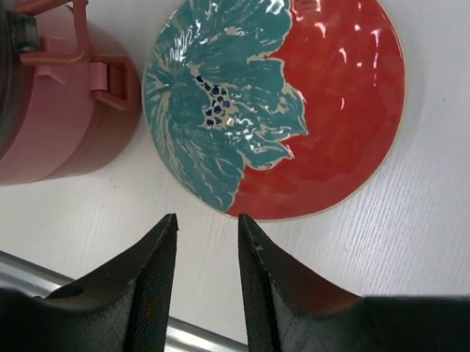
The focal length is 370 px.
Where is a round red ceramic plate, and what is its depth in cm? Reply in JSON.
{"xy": [275, 77], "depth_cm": 31.1}
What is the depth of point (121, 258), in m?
0.095
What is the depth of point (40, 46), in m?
0.186
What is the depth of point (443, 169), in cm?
29.5
